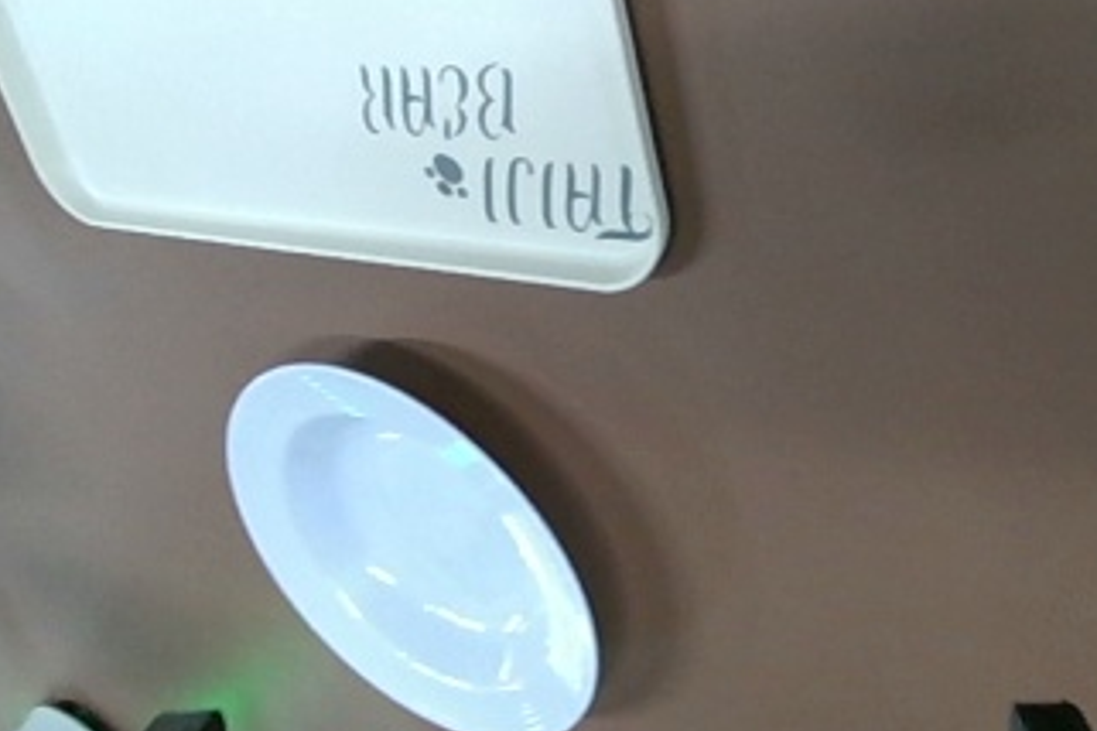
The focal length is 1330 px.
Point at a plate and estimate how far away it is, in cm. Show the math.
Position in the image: (415, 555)
Edges: (246, 389), (579, 722)
Size in pixels = √((579 - 246)² + (722 - 389)²) = 471 px
Real size ≈ 21.9 cm
Distance from the camera = focal length · real size / size in pixels = 1330 · 21.9 / 471 = 61.8 cm
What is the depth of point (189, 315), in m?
0.68
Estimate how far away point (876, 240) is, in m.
0.44
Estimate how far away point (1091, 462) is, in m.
0.44
